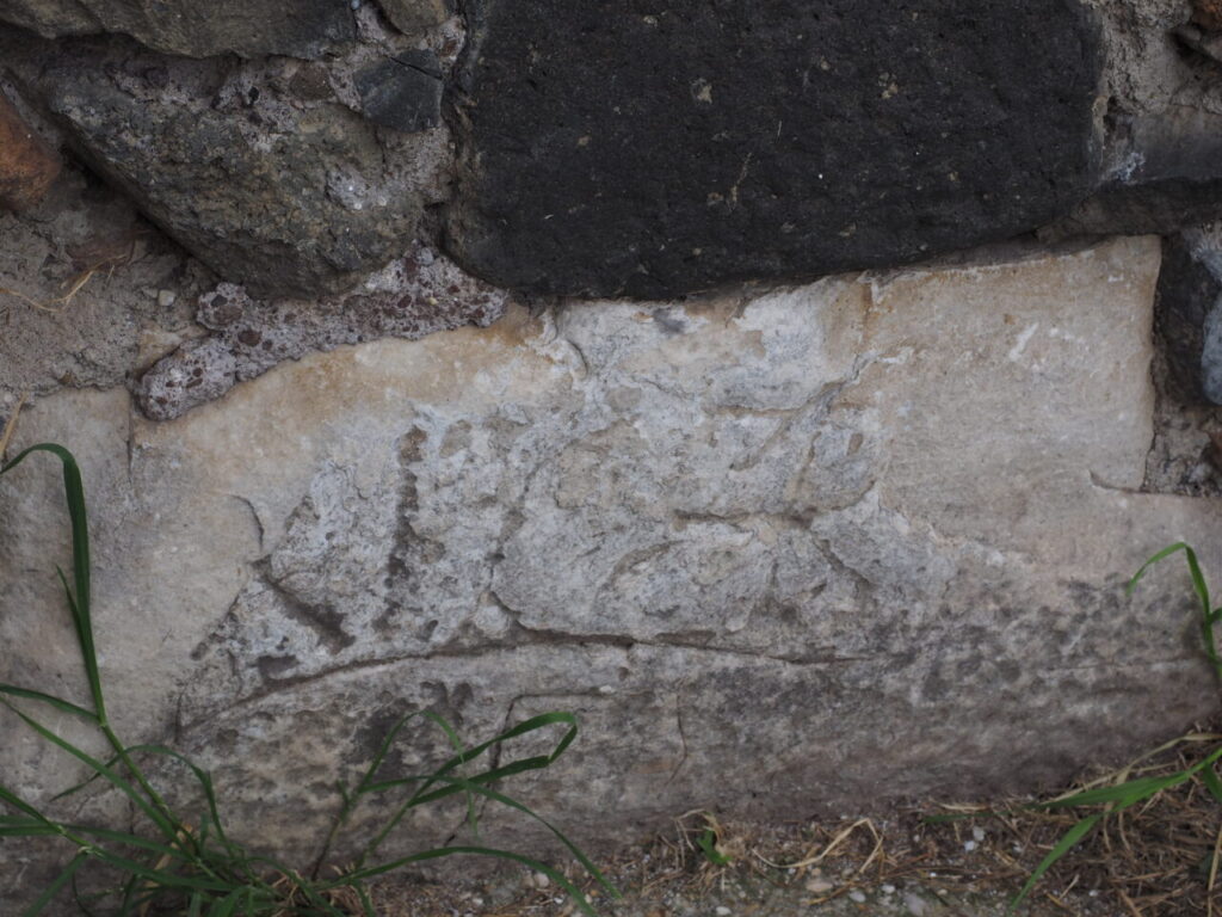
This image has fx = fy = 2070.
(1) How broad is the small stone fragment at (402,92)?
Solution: 4.0 centimeters, roughly.
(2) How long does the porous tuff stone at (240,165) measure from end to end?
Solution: It comes to about 21.9 centimeters.
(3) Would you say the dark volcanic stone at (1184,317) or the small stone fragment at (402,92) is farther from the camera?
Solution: The dark volcanic stone is further.
